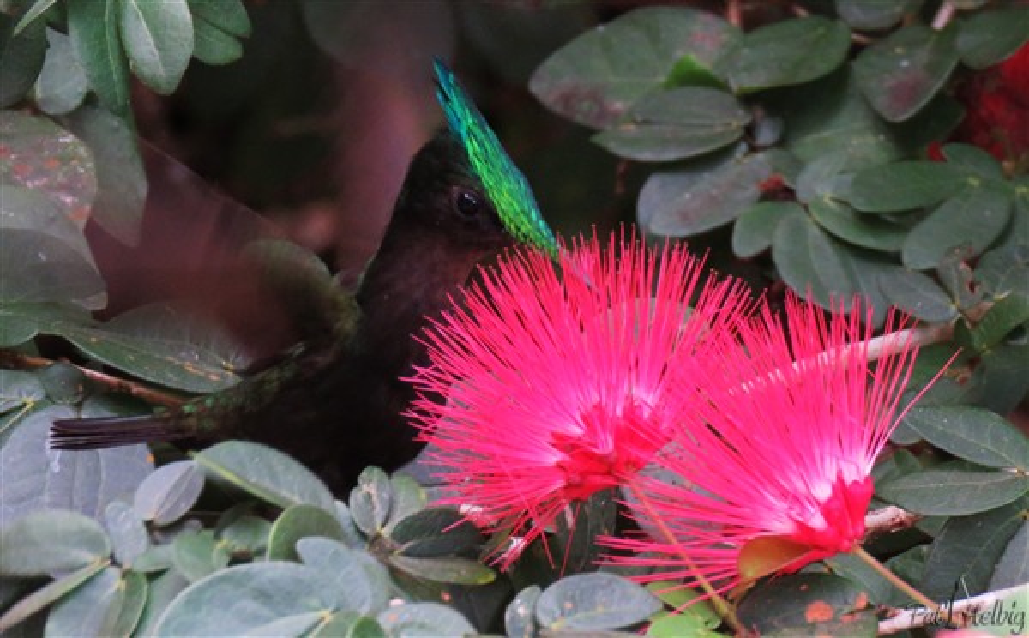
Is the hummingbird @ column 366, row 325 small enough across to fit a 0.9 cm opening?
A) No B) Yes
A)
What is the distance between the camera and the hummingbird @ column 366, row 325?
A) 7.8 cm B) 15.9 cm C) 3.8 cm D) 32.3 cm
D)
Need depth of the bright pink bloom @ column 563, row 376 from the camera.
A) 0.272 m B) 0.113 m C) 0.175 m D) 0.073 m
A)
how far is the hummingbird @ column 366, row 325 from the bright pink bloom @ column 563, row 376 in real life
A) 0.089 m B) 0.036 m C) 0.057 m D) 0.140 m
C)
